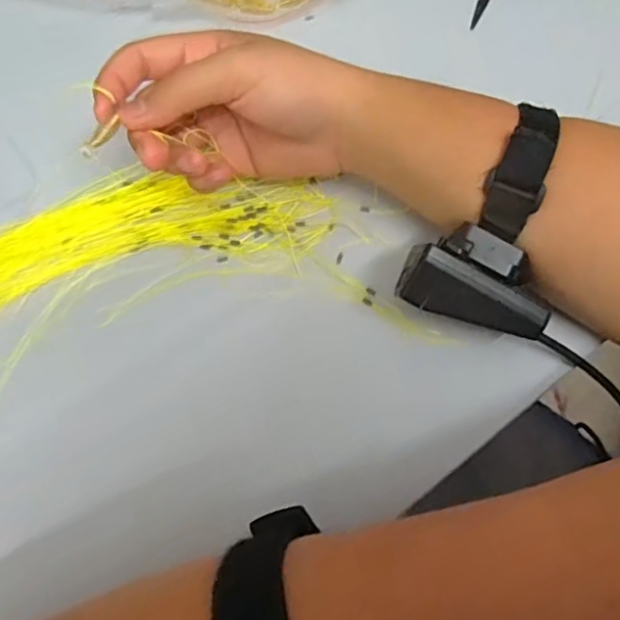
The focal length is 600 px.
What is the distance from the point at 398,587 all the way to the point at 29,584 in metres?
0.20

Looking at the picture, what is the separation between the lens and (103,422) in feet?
1.11

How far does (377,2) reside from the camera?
40.5 cm

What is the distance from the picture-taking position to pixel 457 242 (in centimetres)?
27.9

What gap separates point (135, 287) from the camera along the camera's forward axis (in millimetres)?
357

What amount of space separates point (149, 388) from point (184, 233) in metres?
0.09

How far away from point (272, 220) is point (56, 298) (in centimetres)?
12.3

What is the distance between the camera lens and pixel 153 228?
1.204ft

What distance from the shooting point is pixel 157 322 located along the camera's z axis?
1.153 feet

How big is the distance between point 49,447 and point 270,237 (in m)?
0.15

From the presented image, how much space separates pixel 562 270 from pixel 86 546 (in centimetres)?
25.5

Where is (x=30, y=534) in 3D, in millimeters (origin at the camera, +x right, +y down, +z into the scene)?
(-124, 97, 328)

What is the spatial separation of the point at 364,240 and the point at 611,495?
0.654ft

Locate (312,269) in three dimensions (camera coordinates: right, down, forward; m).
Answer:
(0.004, -0.025, 0.346)

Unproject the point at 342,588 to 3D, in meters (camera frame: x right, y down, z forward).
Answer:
(0.012, 0.077, 0.193)

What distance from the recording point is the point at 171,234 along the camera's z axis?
365 mm

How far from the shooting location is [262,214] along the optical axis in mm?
359

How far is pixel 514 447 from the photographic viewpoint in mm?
480
